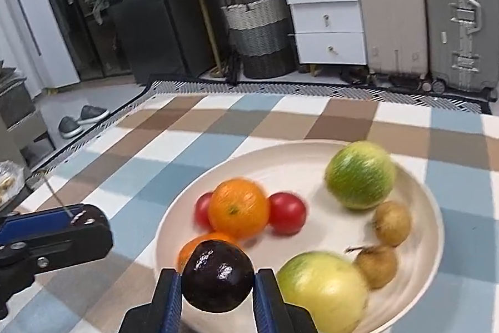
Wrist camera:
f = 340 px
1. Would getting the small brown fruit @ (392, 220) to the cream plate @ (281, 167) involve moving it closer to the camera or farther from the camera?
farther
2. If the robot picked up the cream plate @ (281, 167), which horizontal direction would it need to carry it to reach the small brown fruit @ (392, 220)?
right
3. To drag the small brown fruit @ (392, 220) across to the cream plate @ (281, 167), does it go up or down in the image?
up
